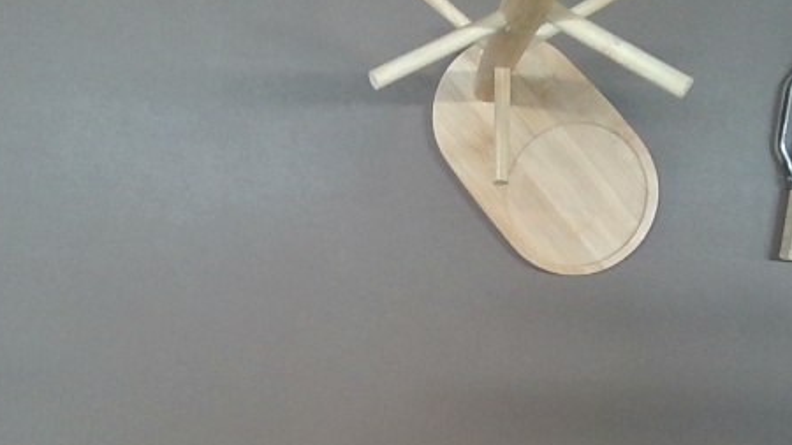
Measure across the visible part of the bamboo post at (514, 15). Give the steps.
Real size ≈ 2.2 cm
Edges: (500, 8), (540, 27)
Size in pixels = √((540 − 500)² + (27 − 8)²) = 44 px
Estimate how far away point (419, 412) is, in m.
0.61
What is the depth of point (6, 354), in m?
0.61
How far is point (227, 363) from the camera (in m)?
0.61
